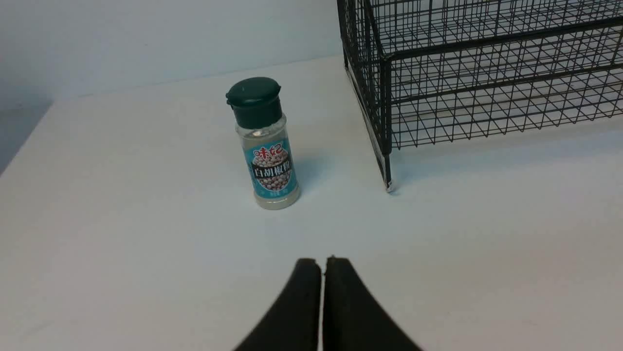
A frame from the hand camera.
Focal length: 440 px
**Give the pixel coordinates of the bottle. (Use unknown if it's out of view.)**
(x=265, y=144)

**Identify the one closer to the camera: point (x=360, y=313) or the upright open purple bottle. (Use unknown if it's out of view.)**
unknown

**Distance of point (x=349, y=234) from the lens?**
about 330 millimetres

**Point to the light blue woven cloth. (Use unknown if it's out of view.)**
unknown

